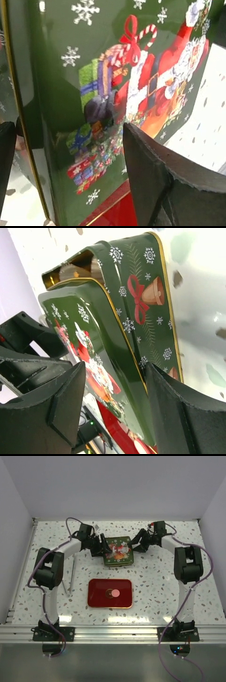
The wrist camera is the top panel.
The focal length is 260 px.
Q1. Does the green lid seen at (132, 55) lie closer than 9.9 centimetres to the tips of the claw? Return a boolean.
A1. True

